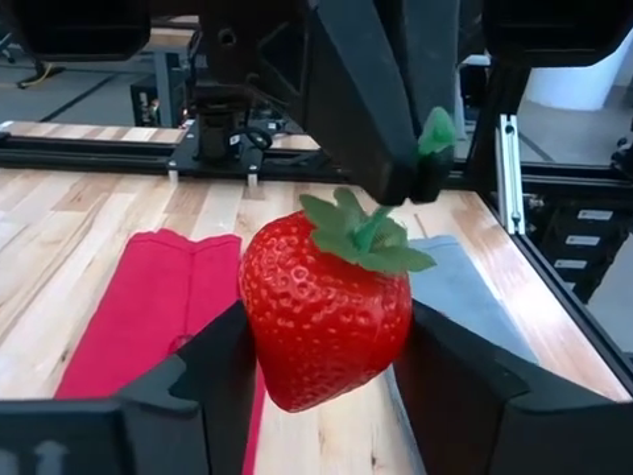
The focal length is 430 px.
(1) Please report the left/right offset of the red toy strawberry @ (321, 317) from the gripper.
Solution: 0.3 cm left
